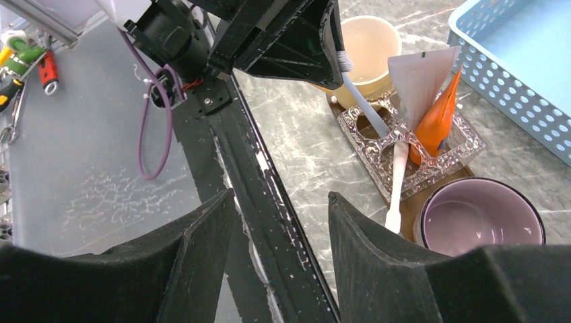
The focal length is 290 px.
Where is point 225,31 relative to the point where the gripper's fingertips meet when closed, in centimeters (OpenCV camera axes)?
(-2.8, -8.5, 0.2)

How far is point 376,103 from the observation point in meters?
0.297

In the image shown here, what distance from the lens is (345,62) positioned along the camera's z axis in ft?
0.703

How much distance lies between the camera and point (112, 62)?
0.587 meters

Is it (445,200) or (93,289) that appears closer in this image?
(93,289)

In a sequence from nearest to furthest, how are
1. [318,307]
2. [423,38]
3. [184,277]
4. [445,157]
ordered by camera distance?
[184,277]
[445,157]
[318,307]
[423,38]

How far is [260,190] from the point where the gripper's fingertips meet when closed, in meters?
0.277

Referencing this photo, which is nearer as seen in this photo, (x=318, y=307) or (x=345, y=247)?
(x=345, y=247)

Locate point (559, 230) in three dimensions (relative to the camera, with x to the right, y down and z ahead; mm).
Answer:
(289, 76, 311)

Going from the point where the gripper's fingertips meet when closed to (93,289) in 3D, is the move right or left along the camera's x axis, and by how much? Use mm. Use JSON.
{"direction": "left", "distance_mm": 28}

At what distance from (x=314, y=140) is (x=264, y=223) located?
137 mm

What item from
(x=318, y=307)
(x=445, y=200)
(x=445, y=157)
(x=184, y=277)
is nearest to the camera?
(x=184, y=277)

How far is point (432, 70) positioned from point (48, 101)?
2.422ft

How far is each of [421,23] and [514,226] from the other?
0.307 meters

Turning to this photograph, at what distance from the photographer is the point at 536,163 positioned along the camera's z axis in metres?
0.333

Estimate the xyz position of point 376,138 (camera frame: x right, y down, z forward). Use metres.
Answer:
(0.086, -0.022, 0.293)

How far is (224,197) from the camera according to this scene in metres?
0.130

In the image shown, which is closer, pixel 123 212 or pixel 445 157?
pixel 445 157

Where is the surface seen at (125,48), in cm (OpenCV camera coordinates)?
(-33.4, -22.5, 58.5)

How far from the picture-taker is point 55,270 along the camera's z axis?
0.041 metres

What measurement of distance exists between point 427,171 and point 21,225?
70.0 cm

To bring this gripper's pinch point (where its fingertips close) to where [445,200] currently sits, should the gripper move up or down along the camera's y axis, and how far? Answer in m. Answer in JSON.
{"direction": "down", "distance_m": 0.022}

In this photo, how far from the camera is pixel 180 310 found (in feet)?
0.254

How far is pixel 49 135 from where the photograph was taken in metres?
0.584

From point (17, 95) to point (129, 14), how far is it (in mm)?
491

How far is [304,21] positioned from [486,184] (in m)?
0.203

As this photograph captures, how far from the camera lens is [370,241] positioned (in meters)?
0.081
